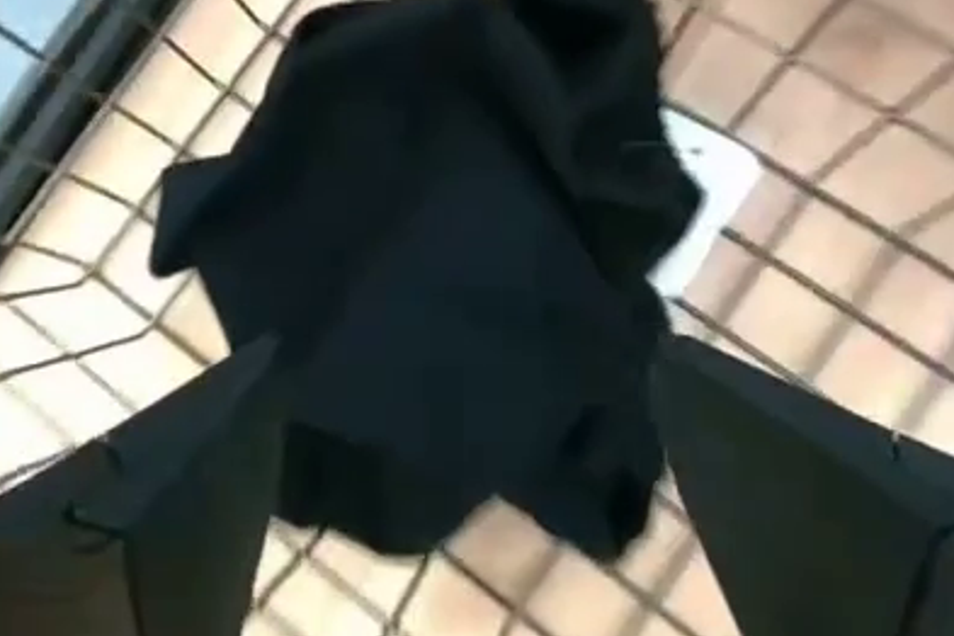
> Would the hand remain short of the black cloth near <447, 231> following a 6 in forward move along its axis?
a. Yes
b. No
b. No
